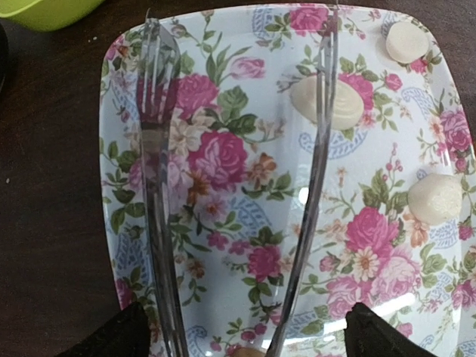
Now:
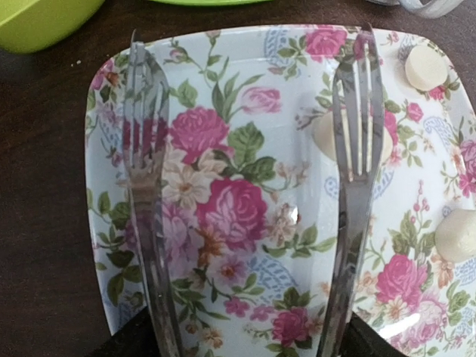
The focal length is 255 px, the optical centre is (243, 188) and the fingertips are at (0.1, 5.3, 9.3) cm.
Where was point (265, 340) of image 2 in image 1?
[241, 273]
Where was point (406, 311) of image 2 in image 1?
[376, 263]
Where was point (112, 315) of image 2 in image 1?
[113, 242]
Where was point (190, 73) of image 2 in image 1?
[189, 46]
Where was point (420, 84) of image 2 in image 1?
[399, 56]
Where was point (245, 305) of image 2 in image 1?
[225, 239]
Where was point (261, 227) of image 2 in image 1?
[242, 172]
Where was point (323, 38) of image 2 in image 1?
[305, 15]
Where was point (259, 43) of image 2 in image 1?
[248, 20]
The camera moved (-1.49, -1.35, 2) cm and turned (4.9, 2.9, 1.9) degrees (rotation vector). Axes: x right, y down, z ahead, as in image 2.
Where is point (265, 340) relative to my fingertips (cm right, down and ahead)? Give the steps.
In image 1: (241, 273)
Lens distortion: too large to triangulate
Depth: about 9.6 cm
Right of the camera: about 0.9 cm
Down from the camera: about 6.5 cm
From the fingertips = (right, down, depth) - fingertips = (0.9, 6.5, 9.6) - (0.1, 5.3, 9.3) = (0.8, 1.2, 0.3) cm
If I closed now, would that point be between the fingertips? maybe
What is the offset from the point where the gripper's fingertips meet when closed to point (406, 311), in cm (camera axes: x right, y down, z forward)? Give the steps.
In image 1: (376, 263)
Lens distortion: too large to triangulate
Depth: about 10.0 cm
Right of the camera: about 8.2 cm
Down from the camera: about 6.2 cm
From the fingertips = (right, down, depth) - fingertips = (8.2, 6.2, 10.0) - (0.1, 5.3, 9.3) = (8.1, 0.9, 0.7) cm
If I closed now, would that point be between the fingertips? no
